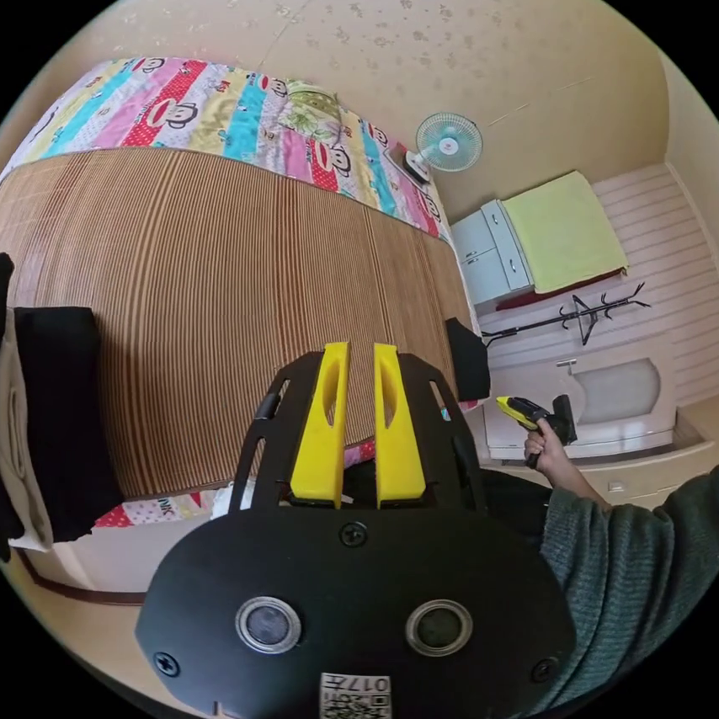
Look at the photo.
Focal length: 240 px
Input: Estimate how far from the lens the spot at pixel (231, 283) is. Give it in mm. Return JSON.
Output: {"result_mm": 484}
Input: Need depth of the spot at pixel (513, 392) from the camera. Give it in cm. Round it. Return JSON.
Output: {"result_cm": 246}
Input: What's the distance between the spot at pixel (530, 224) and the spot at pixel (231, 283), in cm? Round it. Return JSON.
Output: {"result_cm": 260}
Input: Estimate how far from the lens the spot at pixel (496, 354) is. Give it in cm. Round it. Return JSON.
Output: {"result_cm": 256}
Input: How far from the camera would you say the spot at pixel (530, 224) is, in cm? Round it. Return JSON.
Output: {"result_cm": 172}
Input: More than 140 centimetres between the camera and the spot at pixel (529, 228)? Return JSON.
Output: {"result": true}
